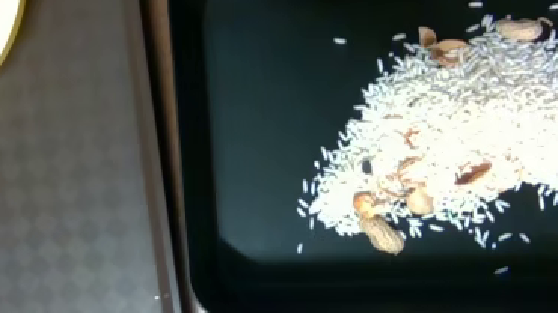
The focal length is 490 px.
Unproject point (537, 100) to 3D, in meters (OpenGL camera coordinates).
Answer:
(0.127, 0.027, -0.268)

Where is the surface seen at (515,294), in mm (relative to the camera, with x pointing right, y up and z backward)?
(120, -72, -266)

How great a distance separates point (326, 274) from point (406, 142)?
0.082 m

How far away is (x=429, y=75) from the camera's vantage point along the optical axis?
269 mm

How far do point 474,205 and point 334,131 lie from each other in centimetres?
8.1

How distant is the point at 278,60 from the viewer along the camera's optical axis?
0.893ft

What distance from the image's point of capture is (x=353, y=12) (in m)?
0.271

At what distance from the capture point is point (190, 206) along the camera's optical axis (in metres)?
0.258

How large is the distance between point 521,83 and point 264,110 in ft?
0.421

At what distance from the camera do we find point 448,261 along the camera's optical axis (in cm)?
27.1

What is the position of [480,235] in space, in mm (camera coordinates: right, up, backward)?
(103, -42, -270)

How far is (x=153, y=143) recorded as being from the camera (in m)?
0.271

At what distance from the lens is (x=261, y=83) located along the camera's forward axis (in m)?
0.272

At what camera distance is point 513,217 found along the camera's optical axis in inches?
10.60

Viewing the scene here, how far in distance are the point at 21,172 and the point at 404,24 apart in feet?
0.754

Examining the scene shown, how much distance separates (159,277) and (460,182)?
0.171 meters

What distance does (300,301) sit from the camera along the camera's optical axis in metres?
0.266

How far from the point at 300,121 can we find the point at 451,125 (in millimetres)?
76
